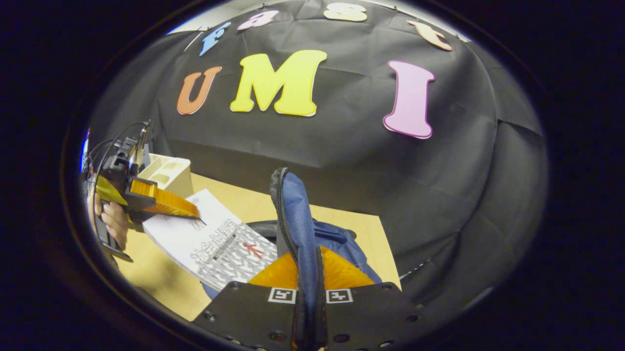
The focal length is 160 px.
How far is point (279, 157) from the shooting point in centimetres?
53.9

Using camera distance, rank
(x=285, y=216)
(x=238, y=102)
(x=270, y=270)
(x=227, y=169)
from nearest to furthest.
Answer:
(x=270, y=270) < (x=285, y=216) < (x=238, y=102) < (x=227, y=169)

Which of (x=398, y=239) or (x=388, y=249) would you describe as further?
(x=398, y=239)

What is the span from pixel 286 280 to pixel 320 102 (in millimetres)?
517

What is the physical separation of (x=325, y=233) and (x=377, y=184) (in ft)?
0.877

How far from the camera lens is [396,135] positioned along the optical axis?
0.407 metres

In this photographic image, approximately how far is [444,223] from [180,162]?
3.126 feet

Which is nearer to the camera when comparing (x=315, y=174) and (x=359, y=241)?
(x=359, y=241)

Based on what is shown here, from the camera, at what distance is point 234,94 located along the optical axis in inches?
19.05

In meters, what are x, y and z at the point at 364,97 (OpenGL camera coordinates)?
(0.166, 0.316, -0.390)

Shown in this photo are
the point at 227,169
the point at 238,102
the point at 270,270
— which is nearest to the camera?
the point at 270,270

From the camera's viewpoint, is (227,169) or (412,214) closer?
(412,214)

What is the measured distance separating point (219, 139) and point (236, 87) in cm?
26.1

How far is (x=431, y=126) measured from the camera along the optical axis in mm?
352

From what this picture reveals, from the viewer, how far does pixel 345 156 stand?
1.588ft

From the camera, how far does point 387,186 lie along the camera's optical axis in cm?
50.1

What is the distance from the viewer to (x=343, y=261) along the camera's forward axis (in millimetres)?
114

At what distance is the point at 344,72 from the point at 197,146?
703 millimetres

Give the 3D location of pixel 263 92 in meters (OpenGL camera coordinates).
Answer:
(-0.165, 0.399, -0.461)

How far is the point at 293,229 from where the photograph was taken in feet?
0.411

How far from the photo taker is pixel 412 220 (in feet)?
1.663

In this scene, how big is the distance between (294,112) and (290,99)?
5.8 cm

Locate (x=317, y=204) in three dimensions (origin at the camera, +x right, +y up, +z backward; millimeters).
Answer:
(30, -62, -618)
